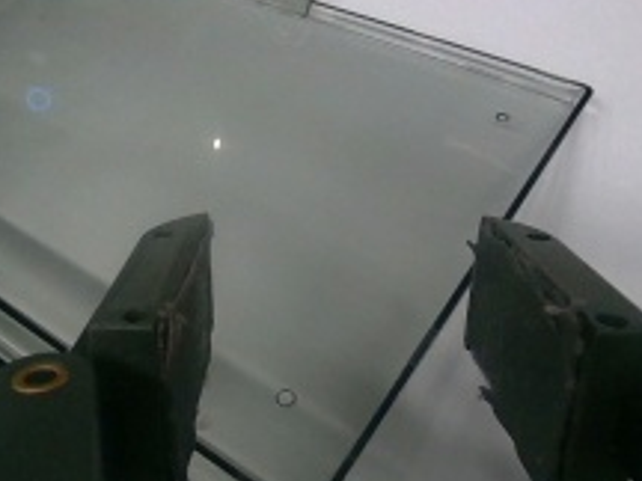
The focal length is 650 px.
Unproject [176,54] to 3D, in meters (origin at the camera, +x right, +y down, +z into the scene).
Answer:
(-0.043, -0.055, 0.190)

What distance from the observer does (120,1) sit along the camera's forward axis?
0.20 metres

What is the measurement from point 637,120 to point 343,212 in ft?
0.24

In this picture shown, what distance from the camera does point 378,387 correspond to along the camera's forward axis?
0.445ft

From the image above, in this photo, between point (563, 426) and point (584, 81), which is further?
point (584, 81)

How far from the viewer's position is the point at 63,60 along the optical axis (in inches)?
7.71

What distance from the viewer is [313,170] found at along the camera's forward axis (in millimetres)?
164

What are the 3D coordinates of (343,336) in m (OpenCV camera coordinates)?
(0.005, 0.021, 0.142)

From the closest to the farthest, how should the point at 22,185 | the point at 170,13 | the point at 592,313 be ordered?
1. the point at 592,313
2. the point at 22,185
3. the point at 170,13

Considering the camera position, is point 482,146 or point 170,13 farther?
point 170,13

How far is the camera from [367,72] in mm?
176

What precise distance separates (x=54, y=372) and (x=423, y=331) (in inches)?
3.51

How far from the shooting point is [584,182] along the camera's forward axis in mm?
152

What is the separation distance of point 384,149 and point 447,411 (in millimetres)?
66

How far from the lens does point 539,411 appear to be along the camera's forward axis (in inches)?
3.18

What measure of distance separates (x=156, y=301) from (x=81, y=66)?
0.473 ft

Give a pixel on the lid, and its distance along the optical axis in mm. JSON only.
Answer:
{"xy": [215, 164], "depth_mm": 169}

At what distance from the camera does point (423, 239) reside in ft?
0.49
